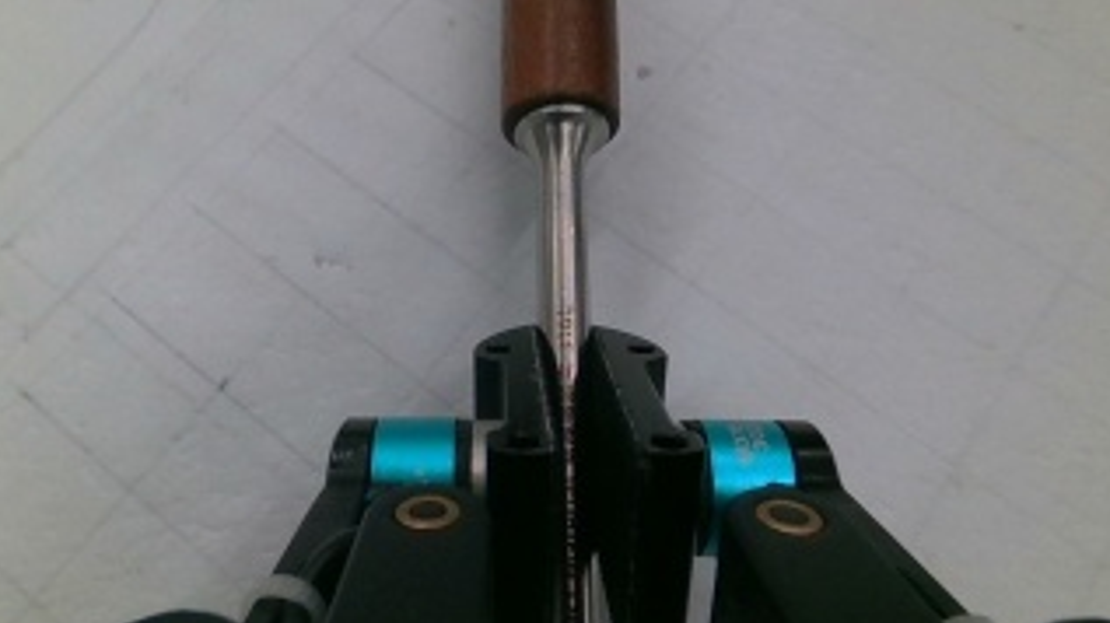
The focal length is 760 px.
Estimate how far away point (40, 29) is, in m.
0.137
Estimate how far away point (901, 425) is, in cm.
11.6
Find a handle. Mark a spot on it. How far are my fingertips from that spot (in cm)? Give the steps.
Where the fingertips would meet: pixel (555, 407), depth ≈ 11.4 cm
Handle: pixel (558, 54), depth ≈ 9.6 cm
Ahead = object depth − fingertip depth = 9.6 − 11.4 = -1.8 cm
Right of the fingertips ≈ -0.1 cm
Down from the fingertips ≈ -4.6 cm
Straight-line distance = √(ahead² + right² + down²) = √((-1.8)² + (-0.1)² + (-4.6)²) = 4.9 cm
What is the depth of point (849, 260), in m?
0.124
